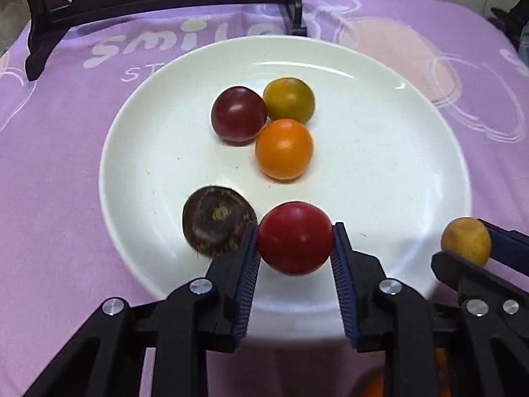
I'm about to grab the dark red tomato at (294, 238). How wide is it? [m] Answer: 0.029 m
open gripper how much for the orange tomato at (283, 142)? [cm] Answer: 3.6 cm
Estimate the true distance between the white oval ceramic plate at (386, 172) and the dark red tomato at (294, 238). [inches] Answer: 5.2 in
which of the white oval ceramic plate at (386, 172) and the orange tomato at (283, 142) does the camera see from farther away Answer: the white oval ceramic plate
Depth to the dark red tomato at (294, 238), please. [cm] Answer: 10.4 cm
